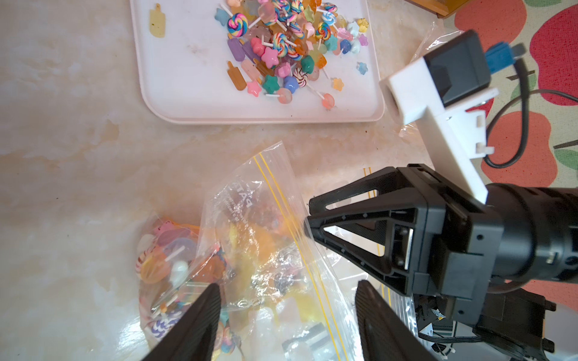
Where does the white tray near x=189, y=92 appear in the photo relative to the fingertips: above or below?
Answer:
Above.
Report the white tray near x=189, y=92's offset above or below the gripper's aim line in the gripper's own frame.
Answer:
Up: 0.064 metres.
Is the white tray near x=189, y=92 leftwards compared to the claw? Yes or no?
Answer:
Yes.
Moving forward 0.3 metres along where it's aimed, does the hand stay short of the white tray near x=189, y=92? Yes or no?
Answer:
No.
